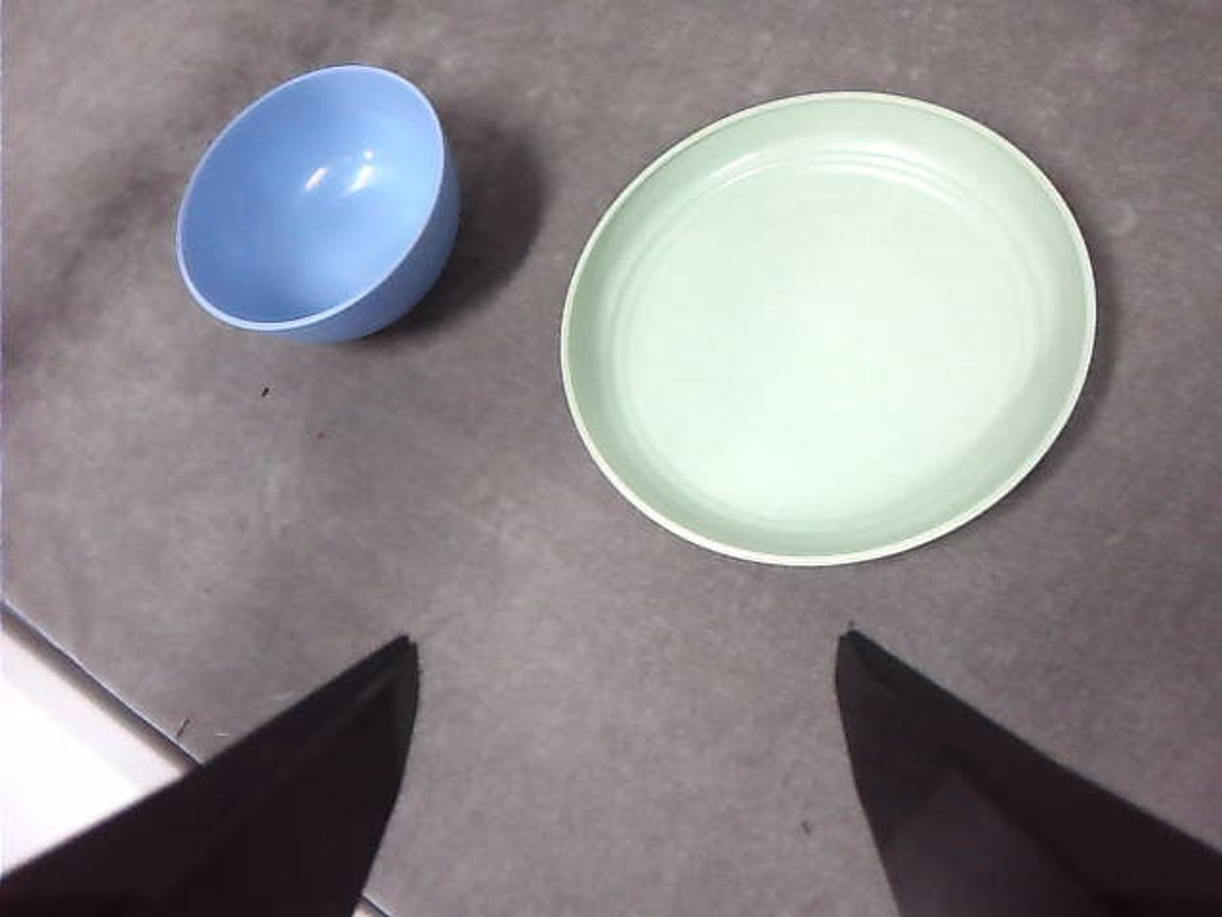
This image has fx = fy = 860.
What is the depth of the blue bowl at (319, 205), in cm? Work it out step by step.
Actual size ≈ 12.9 cm
Edge pixels: (184, 203), (457, 203)
Size in pixels = 457 - 184 = 273 px
Distance from the camera = focal length × actual size / size in pixels = 860 × 12.9 / 273 = 40.6 cm
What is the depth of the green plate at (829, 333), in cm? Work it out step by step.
Actual size ≈ 19.9 cm
Edge pixels: (564, 329), (1093, 329)
Size in pixels = 1093 - 564 = 529 px
Distance from the camera = focal length × actual size / size in pixels = 860 × 19.9 / 529 = 32.4 cm
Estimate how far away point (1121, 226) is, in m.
0.336
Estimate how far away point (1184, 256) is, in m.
0.326
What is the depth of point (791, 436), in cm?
34.0
